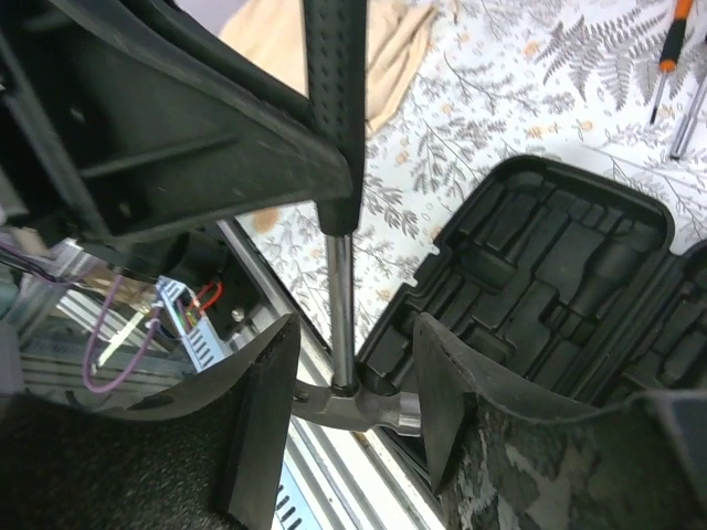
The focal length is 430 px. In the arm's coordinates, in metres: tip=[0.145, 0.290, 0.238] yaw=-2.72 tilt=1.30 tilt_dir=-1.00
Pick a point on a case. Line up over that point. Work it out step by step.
Case: pixel (556, 276)
Where the gripper would land: (495, 392)
Offset right in the image ≈ 0.059 m
Offset up in the image ≈ 0.080 m
Image right, in the arm's axes = (cos(yaw), sin(yaw)) = (cos(-2.72), sin(-2.72)) = (-0.912, -0.409)
Image up, in the arm's axes = (-sin(yaw), cos(yaw)) = (0.409, -0.912)
Move = offset right * image right + offset up * image up = 0.059 * (-0.912, -0.409) + 0.080 * (0.409, -0.912) = (-0.021, -0.097) m
Goal = tip + move = (0.145, 0.290) + (-0.021, -0.097) = (0.124, 0.193) m
Length of the move = sqrt((-0.021)^2 + (-0.097)^2) = 0.099 m
Lined up to begin with (within 0.02 m)? 0.099 >= 0.02, so no
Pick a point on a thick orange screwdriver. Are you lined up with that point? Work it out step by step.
Thick orange screwdriver: pixel (676, 33)
Where the gripper would land: (495, 392)
Offset right in the image ≈ 0.181 m
Offset up in the image ≈ 0.274 m
Image right, in the arm's axes = (cos(yaw), sin(yaw)) = (cos(-2.72), sin(-2.72)) = (-0.912, -0.409)
Image up, in the arm's axes = (-sin(yaw), cos(yaw)) = (0.409, -0.912)
Move = offset right * image right + offset up * image up = 0.181 * (-0.912, -0.409) + 0.274 * (0.409, -0.912) = (-0.053, -0.324) m
Goal = tip + move = (0.145, 0.290) + (-0.053, -0.324) = (0.092, -0.034) m
Length of the move = sqrt((-0.053)^2 + (-0.324)^2) = 0.328 m
Lined up (within 0.02 m)? 0.328 >= 0.02, so no
